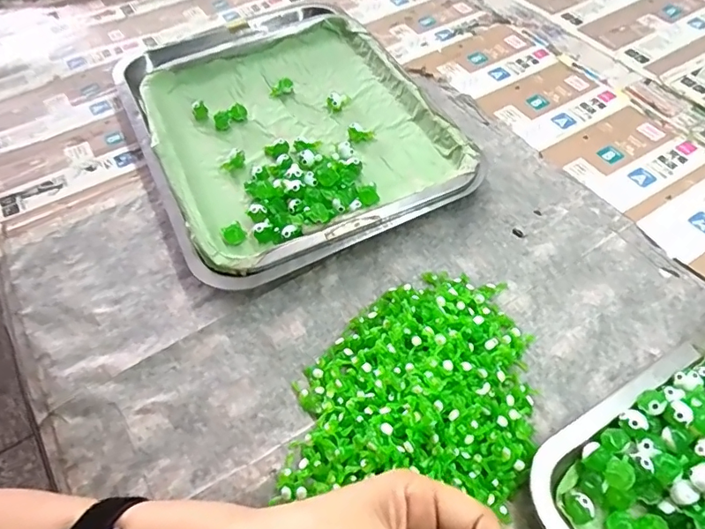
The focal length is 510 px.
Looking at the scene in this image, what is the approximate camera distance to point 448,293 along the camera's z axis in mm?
361

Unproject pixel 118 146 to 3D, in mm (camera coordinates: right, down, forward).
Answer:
(-226, -114, 500)

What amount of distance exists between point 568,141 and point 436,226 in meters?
0.166

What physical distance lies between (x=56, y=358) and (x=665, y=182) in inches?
20.08

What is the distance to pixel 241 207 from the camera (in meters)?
0.433

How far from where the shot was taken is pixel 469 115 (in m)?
0.503

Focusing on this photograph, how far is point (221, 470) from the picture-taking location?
1.035ft

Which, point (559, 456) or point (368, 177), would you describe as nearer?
point (559, 456)

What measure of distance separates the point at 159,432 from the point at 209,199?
190 mm

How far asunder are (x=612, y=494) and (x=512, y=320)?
125mm

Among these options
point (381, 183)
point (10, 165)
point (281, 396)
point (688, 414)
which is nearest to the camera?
point (688, 414)

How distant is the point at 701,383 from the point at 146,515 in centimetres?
31.9

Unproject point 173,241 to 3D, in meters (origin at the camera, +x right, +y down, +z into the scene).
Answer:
(-0.149, -0.019, 0.427)

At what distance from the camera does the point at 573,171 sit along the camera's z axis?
452mm

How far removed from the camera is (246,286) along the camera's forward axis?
377 millimetres

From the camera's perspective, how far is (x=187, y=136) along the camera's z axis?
0.484 m

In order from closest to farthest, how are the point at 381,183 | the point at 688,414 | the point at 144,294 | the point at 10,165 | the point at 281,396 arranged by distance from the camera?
the point at 688,414, the point at 281,396, the point at 144,294, the point at 381,183, the point at 10,165

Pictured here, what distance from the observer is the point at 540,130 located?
1.596 ft

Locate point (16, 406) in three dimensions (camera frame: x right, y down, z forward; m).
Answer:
(-0.742, 0.313, 1.141)

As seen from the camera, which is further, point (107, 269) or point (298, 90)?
point (298, 90)

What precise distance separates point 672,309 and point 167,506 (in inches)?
13.96

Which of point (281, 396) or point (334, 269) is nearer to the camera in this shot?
point (281, 396)

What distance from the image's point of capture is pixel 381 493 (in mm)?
226
